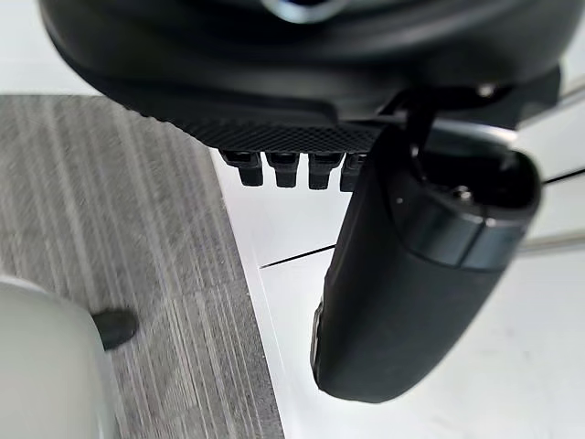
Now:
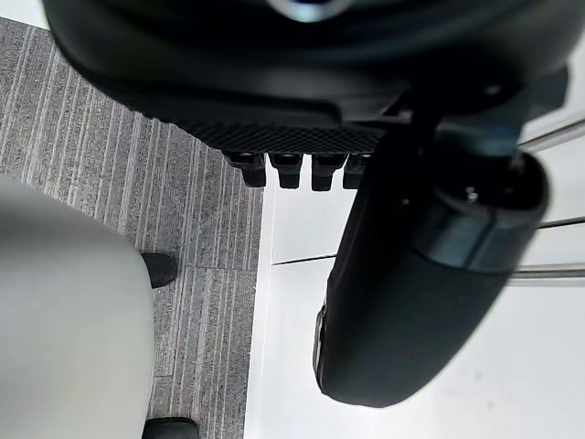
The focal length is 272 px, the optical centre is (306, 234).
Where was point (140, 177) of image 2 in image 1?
[88, 224]
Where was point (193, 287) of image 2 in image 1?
[187, 315]
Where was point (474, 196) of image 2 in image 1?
on the gripper
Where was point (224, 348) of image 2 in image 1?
[237, 361]
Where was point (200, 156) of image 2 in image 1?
[144, 182]
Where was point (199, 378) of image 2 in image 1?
[225, 396]
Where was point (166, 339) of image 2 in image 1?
[179, 374]
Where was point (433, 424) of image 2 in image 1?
[470, 382]
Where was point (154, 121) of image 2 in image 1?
[80, 158]
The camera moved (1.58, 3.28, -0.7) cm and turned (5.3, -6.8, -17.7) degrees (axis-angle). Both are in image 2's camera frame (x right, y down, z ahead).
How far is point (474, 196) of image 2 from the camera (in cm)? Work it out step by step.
Match in image 1: it moves with the camera, so can't triangulate
Depth ~ 3.8 cm
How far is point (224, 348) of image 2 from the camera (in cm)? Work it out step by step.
Match in image 1: (237, 361)
Lens distortion: small
Without the rotation = (237, 361) rotated by (-5.3, 6.8, 17.7) degrees = (228, 365)
Parallax in y = 365 - 348 = 17 px
Pixels from centre = 365 - 234 = 131 px
Depth = (focal length * move down - pixels from centre * move ahead) / parallax = (272 * 3.28 - 131 * (-0.7)) / 17 = (892.16 - (-91.7)) / 17 = 983.86 / 17 = 57.9 cm
